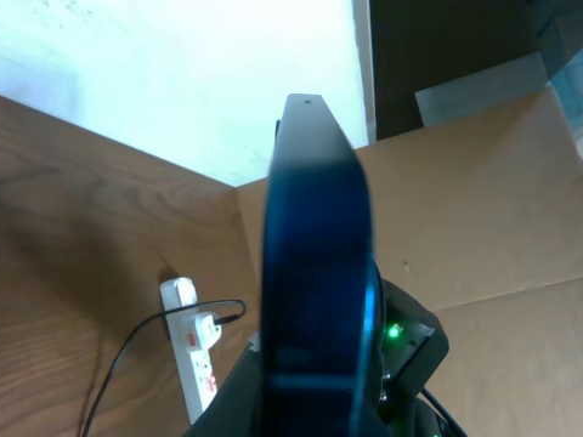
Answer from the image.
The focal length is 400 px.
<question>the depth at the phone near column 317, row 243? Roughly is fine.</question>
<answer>roughly 5 centimeters</answer>
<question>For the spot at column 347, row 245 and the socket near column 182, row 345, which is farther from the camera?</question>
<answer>the socket near column 182, row 345</answer>
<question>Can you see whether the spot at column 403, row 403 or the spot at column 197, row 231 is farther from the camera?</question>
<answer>the spot at column 197, row 231</answer>
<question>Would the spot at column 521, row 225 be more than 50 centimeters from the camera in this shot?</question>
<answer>yep</answer>
